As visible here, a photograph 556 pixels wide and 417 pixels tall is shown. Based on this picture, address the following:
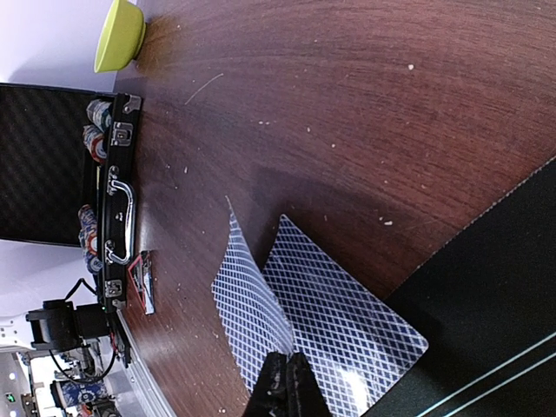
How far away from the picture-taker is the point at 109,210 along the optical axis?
1.039 ft

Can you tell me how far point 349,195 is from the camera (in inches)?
4.51

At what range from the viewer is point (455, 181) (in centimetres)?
8.4

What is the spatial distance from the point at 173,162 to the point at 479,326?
23.2 centimetres

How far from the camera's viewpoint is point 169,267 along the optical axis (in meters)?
0.242

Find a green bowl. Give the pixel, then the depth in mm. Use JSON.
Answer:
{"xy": [120, 35], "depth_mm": 285}

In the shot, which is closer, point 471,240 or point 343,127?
point 471,240

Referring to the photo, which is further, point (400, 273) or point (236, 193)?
point (236, 193)

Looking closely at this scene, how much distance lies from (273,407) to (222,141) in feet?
0.497

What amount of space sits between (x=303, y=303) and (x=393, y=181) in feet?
0.211

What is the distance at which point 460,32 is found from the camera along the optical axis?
77 millimetres

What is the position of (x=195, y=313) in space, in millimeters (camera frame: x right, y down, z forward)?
(-67, 83, 211)

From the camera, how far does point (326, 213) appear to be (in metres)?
0.123

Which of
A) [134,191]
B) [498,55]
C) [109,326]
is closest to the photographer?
[498,55]

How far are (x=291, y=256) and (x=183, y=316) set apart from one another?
0.146 m

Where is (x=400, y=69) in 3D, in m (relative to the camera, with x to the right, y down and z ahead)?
(0.044, -0.050, 0.096)

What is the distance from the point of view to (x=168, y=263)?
0.244 meters

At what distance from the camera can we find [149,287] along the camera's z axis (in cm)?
28.0
